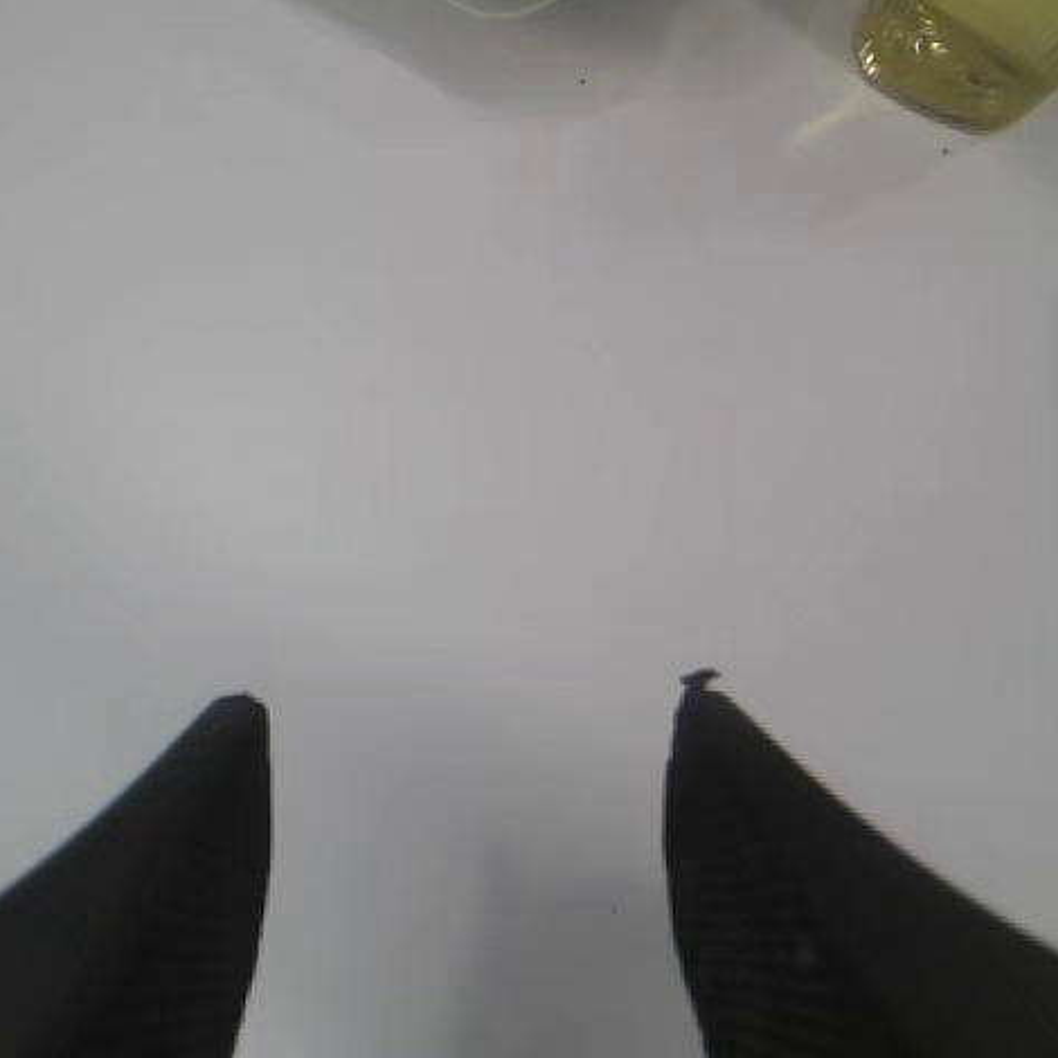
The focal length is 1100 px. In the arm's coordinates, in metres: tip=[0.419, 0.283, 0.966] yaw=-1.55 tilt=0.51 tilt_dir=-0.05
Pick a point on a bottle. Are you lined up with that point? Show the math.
Bottle: pixel (971, 50)
Going straight down, the gripper lands at: (431, 686)
Offset right in the picture ≈ 0.156 m
Offset up in the picture ≈ 0.187 m
Picture right, in the arm's axes = (cos(yaw), sin(yaw)) = (cos(-1.55), sin(-1.55)) = (0.021, -1.000)
Picture up, in the arm's axes = (-sin(yaw), cos(yaw)) = (1.000, 0.021)
Move = offset right × picture right + offset up × picture up = 0.156 × (0.021, -1.000) + 0.187 × (1.000, 0.021) = (0.190, -0.152) m
Goal = tip + move = (0.419, 0.283) + (0.190, -0.152) = (0.609, 0.131) m
Distance to move = √(0.190² + (-0.152)²) = 0.243 m
Lined up (within 0.02 m)? 0.243 ≥ 0.02, so no
